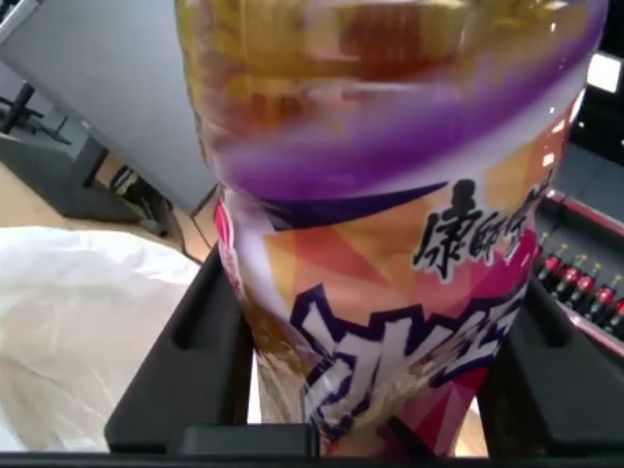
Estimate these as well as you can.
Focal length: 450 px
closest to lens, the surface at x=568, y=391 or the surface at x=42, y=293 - the surface at x=568, y=391
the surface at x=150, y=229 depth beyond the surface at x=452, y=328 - 731 millimetres
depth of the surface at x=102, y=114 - 735 millimetres
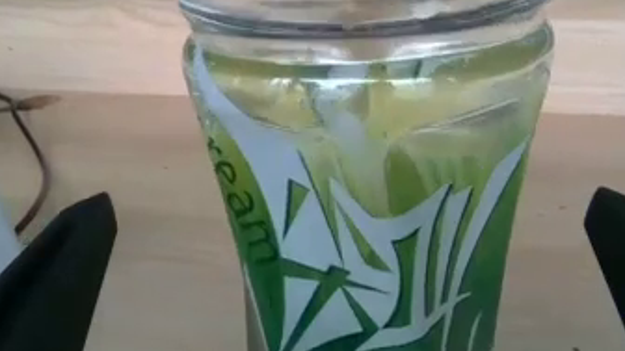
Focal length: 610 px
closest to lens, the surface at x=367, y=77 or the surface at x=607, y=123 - the surface at x=367, y=77
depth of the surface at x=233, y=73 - 87 millimetres
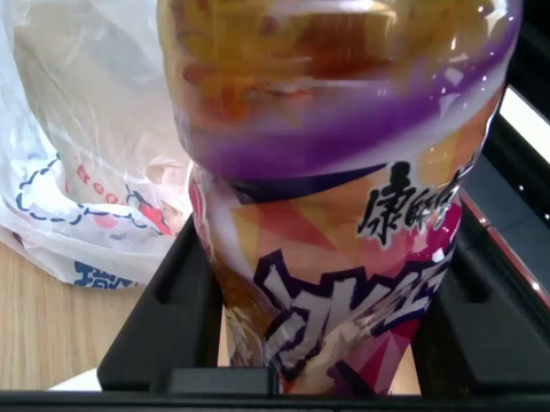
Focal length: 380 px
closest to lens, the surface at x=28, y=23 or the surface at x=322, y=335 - the surface at x=322, y=335
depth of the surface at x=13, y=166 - 192 millimetres
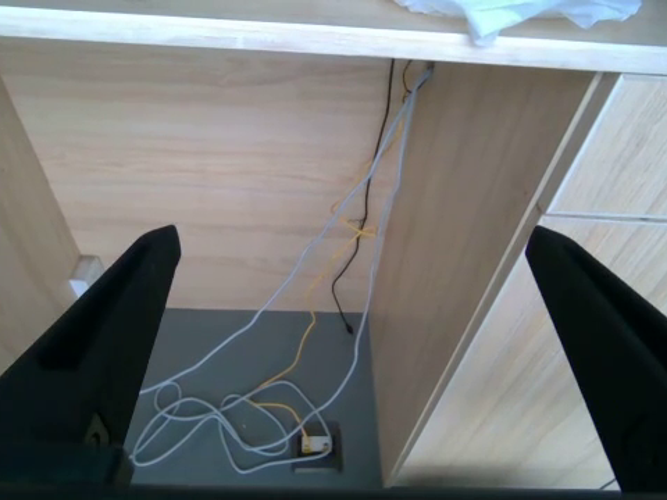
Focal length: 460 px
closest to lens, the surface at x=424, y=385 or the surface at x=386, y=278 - the surface at x=424, y=385
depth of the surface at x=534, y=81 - 432 millimetres
